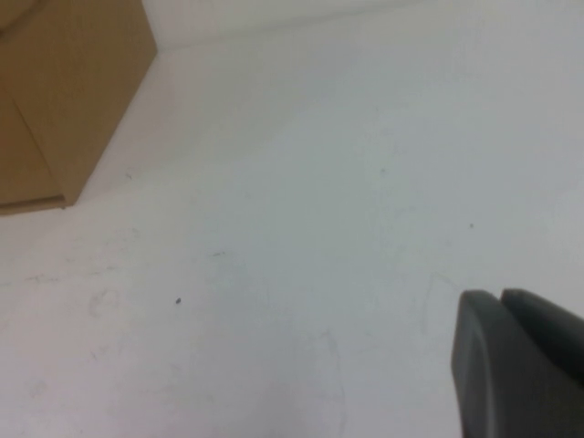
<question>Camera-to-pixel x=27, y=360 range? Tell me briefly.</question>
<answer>The range from the camera to pixel x=27, y=360 is 338 millimeters.</answer>
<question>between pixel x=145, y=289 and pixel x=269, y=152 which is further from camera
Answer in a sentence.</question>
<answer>Between pixel x=145, y=289 and pixel x=269, y=152, the greater distance from the camera belongs to pixel x=269, y=152.</answer>
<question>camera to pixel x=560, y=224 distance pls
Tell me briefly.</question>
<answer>The depth at pixel x=560, y=224 is 338 millimeters.</answer>
